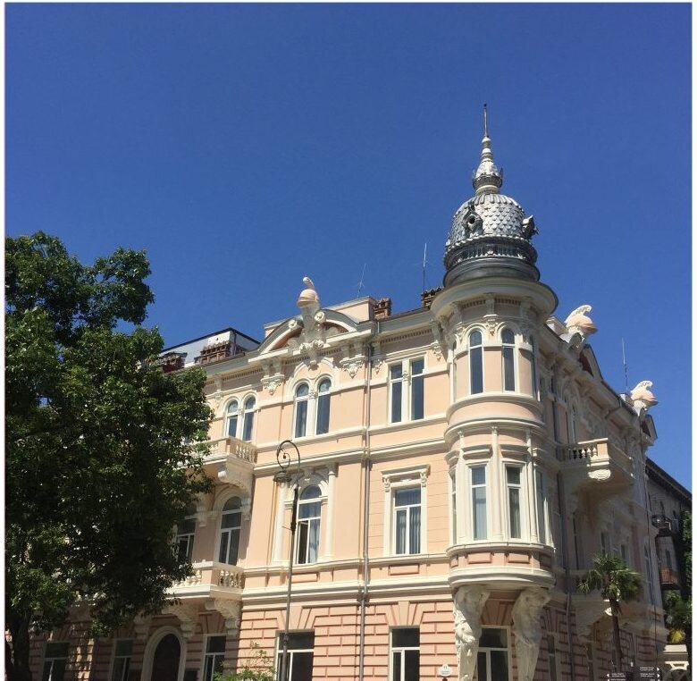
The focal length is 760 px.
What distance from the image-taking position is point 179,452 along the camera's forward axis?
2458cm

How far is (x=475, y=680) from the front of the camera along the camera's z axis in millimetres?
22469

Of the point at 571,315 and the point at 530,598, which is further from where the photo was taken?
the point at 571,315

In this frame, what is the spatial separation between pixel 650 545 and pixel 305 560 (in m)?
17.7

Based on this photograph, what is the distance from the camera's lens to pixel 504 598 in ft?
75.7

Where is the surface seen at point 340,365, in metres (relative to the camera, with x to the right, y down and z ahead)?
(-0.34, 1.01, 29.98)

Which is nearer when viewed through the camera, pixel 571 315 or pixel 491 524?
pixel 491 524

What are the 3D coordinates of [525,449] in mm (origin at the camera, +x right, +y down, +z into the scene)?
(5692, 3513, 24266)

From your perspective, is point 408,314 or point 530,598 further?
point 408,314

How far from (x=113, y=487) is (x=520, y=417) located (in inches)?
502

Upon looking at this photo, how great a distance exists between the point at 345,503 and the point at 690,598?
26014 mm

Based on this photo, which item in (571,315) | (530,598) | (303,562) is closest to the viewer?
(530,598)

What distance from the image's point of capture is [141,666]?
2894 centimetres

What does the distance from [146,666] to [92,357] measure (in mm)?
13714

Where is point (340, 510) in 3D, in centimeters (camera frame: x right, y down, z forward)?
(-27, 613, 2723)

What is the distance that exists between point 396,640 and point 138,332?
13.0 meters

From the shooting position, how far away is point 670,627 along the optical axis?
37344 mm

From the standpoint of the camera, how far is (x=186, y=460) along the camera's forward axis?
90.1ft

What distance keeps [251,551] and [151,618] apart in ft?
16.8

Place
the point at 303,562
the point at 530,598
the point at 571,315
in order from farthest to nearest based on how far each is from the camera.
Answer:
the point at 571,315 → the point at 303,562 → the point at 530,598

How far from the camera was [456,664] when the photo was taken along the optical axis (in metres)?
22.7

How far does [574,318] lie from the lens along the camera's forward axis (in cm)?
3262

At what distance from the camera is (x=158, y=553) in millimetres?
24750
